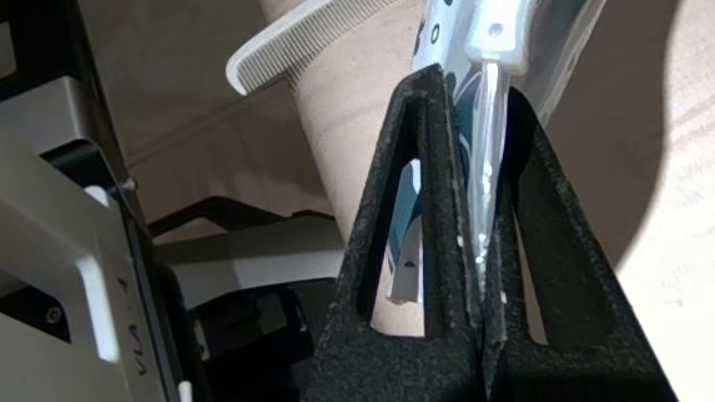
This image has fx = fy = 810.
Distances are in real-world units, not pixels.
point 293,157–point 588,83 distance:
96.2 centimetres
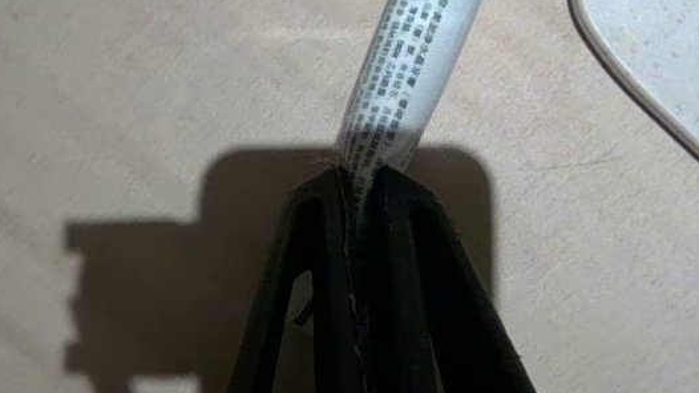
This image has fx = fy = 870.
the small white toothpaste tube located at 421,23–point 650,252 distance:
4.7 centimetres
